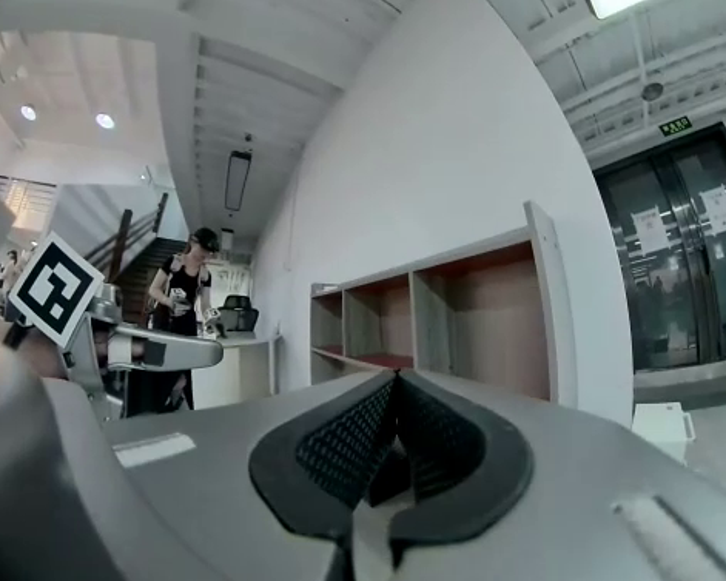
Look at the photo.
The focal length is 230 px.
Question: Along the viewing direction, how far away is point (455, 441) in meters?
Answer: 0.073 metres

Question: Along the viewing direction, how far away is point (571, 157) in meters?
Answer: 0.273 metres

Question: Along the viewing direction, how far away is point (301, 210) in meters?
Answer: 1.786 metres

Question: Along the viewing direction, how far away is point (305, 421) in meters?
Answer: 0.075 metres

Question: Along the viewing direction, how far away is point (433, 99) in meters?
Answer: 0.577 metres

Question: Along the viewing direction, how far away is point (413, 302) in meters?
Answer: 0.450 metres

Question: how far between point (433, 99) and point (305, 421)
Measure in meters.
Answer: 0.862 metres

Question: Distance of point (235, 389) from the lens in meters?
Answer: 1.311 metres

